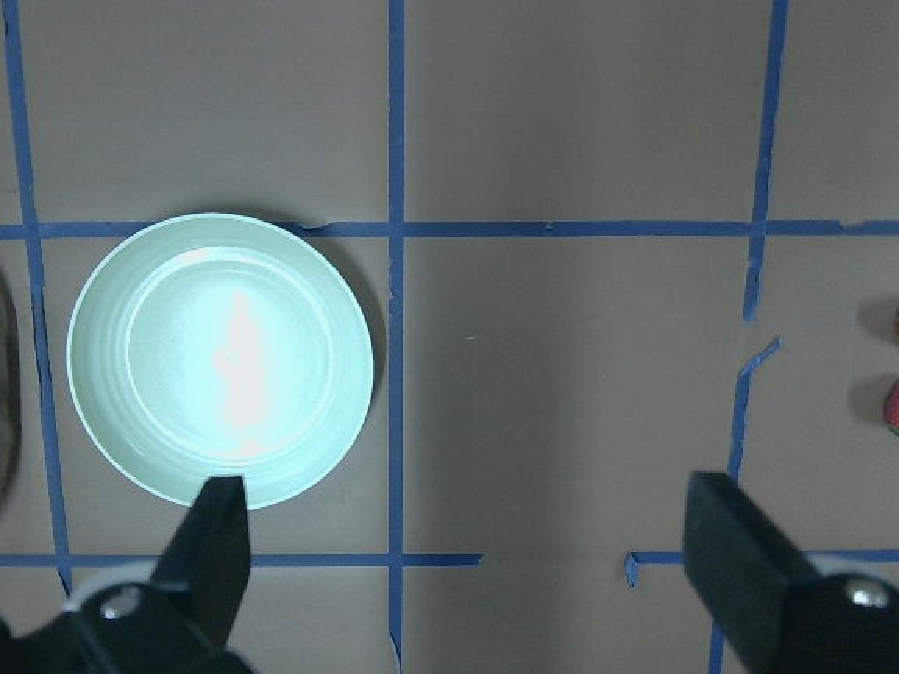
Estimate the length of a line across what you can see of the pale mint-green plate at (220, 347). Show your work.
Real size ≈ 19.4 cm
Edge pixels: (67, 361), (372, 361)
Size in the image = 372 − 67 = 305 px
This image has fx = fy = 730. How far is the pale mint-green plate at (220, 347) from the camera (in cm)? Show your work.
Distance = focal length × real size / size in the image = 730 × 19.4 / 305 = 46.4 cm
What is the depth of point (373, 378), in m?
0.492
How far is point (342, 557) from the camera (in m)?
0.519
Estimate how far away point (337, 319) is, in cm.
47.0
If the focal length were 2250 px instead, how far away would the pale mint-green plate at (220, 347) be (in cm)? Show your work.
Distance = focal length × real size / size in the image = 2250 × 19.4 / 305 = 143.1 cm
